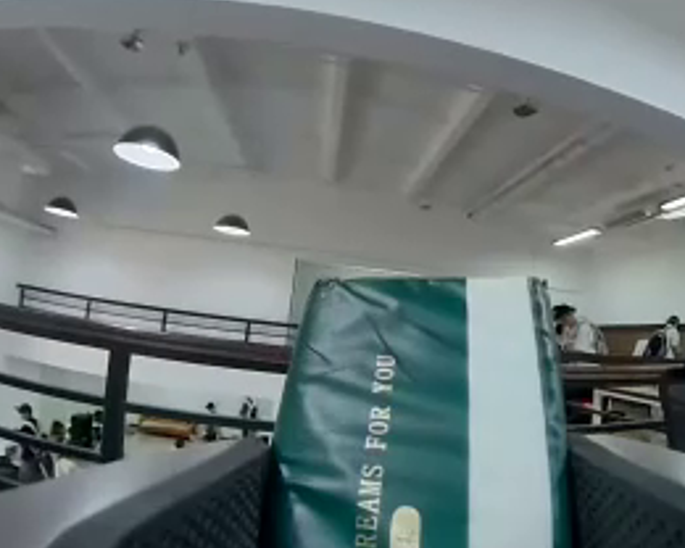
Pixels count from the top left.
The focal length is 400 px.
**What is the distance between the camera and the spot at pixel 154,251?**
252.5 inches

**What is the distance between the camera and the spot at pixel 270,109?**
188.6 inches

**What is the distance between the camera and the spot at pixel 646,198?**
184.1 inches

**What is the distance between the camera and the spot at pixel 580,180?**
193.1 inches

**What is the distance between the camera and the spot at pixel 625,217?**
190.9 inches

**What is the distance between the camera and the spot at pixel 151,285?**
250.9 inches

